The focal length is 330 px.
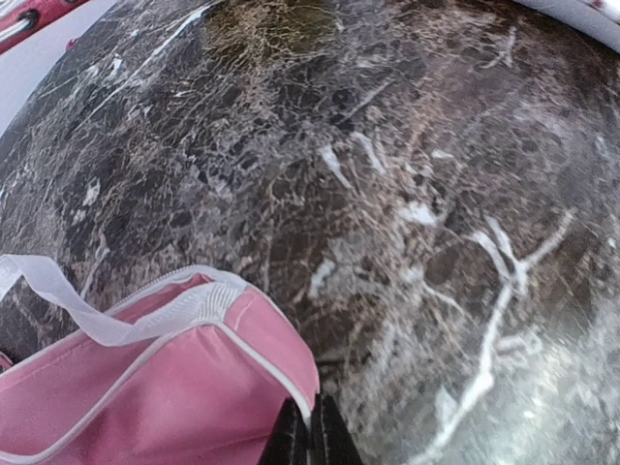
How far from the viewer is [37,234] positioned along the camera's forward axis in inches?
6.09

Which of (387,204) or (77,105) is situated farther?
(77,105)

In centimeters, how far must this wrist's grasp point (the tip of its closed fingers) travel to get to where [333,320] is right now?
3.6

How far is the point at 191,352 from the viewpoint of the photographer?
0.104 metres

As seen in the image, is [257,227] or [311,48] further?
[311,48]

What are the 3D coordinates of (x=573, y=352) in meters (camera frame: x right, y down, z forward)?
(0.111, 0.048, 0.098)

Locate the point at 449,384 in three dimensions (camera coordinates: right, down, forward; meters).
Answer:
(0.053, 0.055, 0.104)

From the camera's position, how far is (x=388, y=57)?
15.7cm

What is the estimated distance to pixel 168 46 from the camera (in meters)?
0.189

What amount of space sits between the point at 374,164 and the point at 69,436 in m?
0.181

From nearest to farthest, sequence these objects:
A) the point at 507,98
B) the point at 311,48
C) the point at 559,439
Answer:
the point at 559,439
the point at 507,98
the point at 311,48

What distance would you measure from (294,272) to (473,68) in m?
0.143

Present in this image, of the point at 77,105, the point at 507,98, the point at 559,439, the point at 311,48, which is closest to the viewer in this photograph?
the point at 559,439

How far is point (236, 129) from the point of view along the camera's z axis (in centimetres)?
15.4

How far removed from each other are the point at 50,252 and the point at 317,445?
16.8cm

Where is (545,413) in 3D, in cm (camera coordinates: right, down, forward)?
(9.6, 7.0, 9.2)

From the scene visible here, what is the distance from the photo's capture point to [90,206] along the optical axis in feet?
0.503

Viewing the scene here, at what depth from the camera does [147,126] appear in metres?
0.165

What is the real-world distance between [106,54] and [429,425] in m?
0.306

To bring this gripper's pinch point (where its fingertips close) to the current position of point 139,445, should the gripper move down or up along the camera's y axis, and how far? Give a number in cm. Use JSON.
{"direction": "down", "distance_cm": 2.3}

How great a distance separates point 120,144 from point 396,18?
17.9 cm

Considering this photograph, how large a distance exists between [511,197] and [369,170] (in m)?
0.064

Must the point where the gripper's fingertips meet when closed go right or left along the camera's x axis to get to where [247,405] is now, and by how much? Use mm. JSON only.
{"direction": "left", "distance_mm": 20}

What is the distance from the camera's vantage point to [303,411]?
0.081 meters

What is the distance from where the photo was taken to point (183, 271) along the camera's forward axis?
0.435 ft

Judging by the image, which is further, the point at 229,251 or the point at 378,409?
the point at 229,251

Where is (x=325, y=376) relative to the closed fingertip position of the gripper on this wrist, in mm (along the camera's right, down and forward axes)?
(6, -3, 20)
